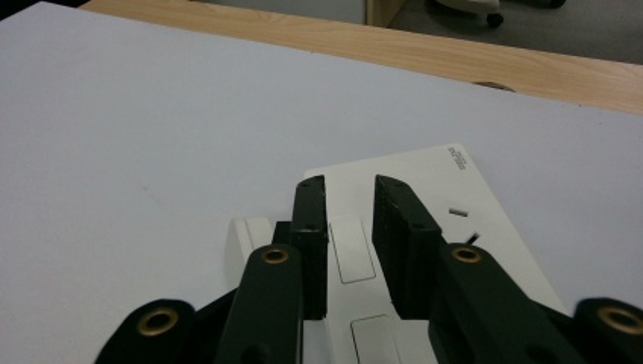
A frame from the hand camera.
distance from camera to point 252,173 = 0.204 m.
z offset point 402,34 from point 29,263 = 0.154 m.
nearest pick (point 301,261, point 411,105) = Point 301,261.
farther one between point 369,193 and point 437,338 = Point 369,193.
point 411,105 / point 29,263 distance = 0.249 m.
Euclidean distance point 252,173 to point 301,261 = 0.143 m.
